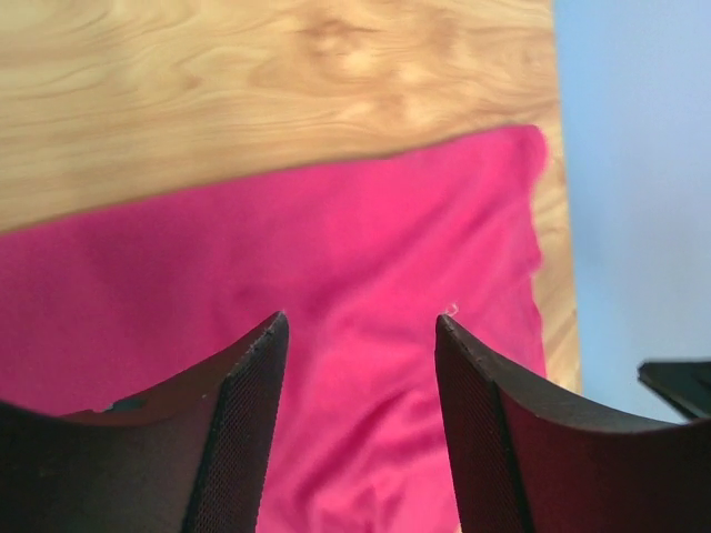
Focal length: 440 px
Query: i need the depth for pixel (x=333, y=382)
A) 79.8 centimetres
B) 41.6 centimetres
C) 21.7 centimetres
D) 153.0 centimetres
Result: C
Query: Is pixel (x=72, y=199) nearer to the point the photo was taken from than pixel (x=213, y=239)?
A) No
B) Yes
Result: B
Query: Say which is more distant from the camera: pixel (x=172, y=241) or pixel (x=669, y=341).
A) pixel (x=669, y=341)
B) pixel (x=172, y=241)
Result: A
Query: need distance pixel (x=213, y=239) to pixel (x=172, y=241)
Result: 1.6 centimetres
